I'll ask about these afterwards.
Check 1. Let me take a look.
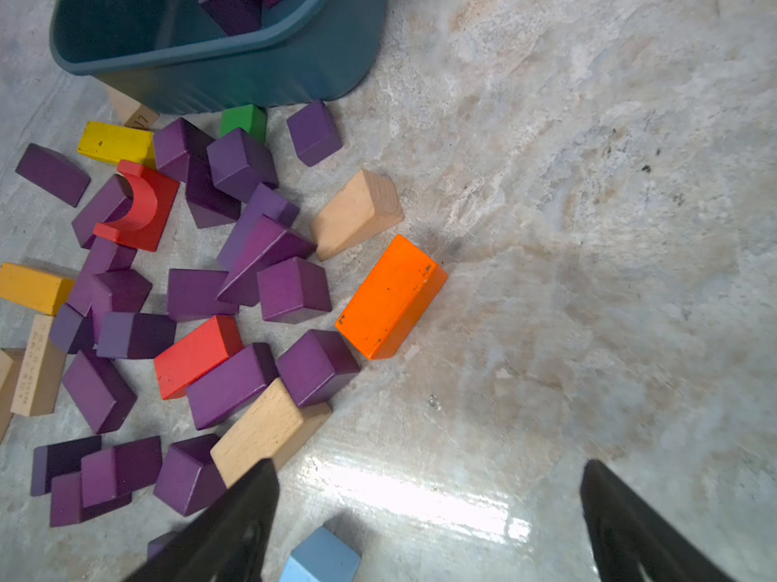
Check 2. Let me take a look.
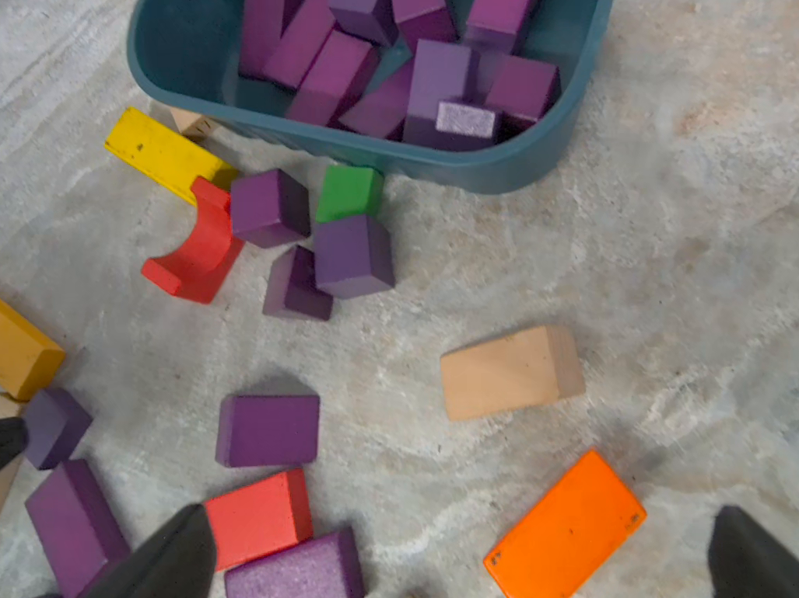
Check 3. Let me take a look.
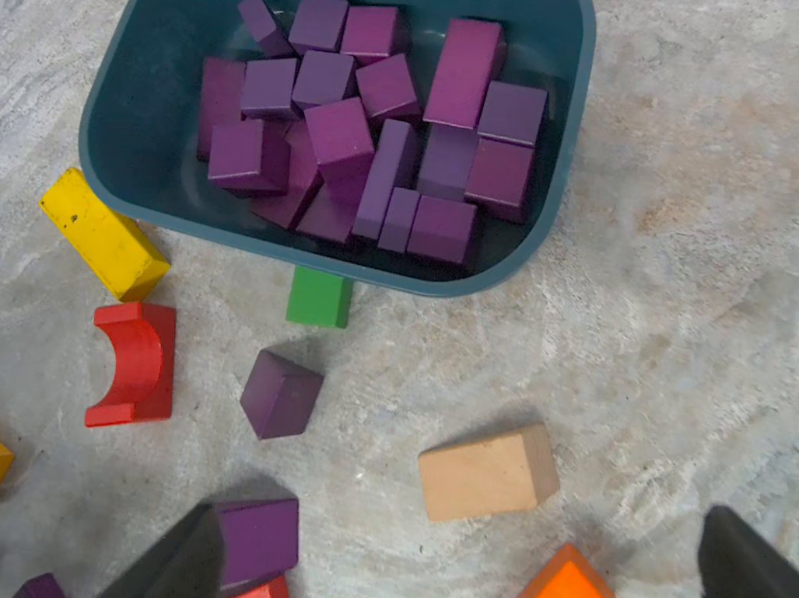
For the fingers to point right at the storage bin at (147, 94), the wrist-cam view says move up.
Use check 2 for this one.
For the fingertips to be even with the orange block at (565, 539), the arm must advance 7 centimetres.
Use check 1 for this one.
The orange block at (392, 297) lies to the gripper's left.
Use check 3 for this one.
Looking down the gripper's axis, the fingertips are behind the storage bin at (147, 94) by 22 centimetres.
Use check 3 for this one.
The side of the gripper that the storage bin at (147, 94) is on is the left.
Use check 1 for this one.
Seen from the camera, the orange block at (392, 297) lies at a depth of 20 centimetres.
